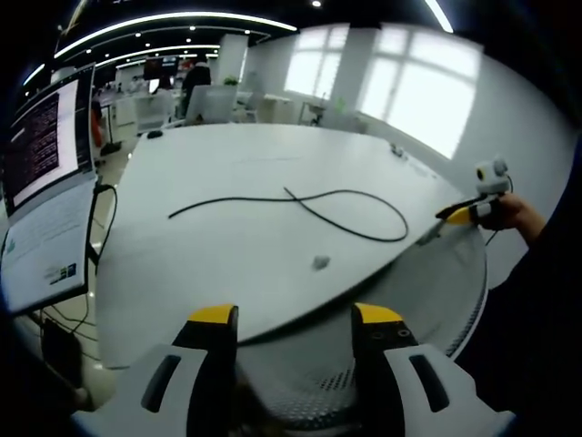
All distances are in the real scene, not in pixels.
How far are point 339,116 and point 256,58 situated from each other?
4.815m

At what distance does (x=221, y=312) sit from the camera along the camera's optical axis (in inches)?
3.46

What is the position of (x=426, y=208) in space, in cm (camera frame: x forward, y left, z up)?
(75.4, -62.1, 5.7)

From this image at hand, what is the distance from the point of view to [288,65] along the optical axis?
11.291 ft

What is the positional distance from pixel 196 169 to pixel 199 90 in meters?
1.275

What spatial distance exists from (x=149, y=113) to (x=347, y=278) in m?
2.847

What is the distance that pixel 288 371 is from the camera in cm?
22.1

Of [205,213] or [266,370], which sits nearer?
[266,370]

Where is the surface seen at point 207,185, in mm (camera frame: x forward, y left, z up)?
(528, 258, 107)

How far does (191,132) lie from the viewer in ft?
2.910

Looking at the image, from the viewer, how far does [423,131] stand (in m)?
1.888

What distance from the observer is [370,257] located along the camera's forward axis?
44.0 centimetres

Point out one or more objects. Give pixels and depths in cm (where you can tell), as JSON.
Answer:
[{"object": "open laptop", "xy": [51, 209]}, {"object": "cable", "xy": [305, 202]}, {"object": "gland", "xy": [319, 264], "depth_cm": 39.3}]

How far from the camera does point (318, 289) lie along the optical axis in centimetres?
34.7

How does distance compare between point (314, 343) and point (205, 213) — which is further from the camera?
point (205, 213)

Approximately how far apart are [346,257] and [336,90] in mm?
3391

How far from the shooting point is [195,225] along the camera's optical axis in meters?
0.401

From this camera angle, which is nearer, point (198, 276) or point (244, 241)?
point (198, 276)
